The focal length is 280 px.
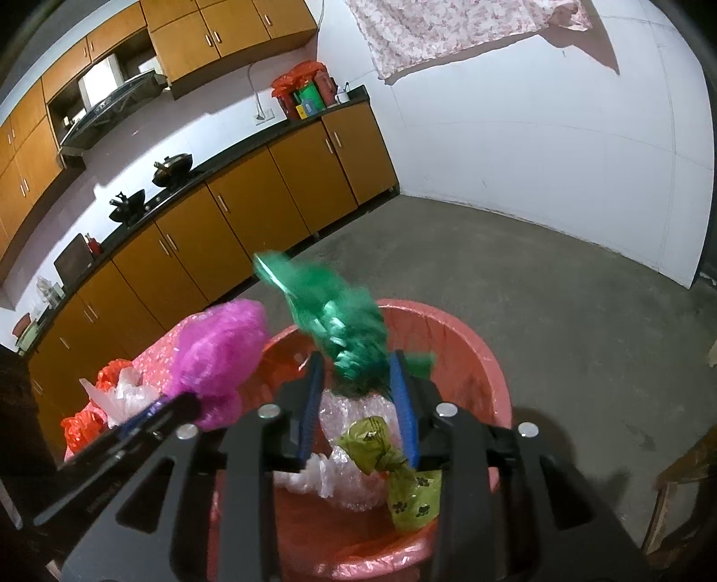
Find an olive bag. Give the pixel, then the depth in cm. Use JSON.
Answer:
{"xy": [403, 474], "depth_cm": 24.4}

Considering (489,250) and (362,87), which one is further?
(362,87)

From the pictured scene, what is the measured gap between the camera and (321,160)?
1.547 meters

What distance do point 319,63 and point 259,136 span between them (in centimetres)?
74.7

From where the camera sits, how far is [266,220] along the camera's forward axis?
60.91 inches

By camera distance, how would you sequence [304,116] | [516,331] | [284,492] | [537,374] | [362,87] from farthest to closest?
[304,116] > [362,87] > [516,331] > [537,374] > [284,492]

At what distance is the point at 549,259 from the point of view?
882 mm

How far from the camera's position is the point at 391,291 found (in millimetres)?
1123

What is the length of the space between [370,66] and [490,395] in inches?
70.22

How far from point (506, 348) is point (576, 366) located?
0.753 feet

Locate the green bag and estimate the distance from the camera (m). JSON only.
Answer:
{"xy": [340, 326], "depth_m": 0.098}

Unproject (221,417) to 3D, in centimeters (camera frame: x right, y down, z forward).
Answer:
(-8.0, 7.4, 13.6)

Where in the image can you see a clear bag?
(351,417)

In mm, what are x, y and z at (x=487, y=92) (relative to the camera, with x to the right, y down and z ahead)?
(548, -839, 831)

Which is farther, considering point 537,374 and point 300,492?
point 537,374

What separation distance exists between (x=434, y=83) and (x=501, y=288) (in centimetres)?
101.8

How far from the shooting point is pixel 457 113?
3.427 feet

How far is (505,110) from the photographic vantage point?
0.822 m

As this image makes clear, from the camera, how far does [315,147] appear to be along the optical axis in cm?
149.4

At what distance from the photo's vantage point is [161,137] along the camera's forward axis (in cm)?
139.6
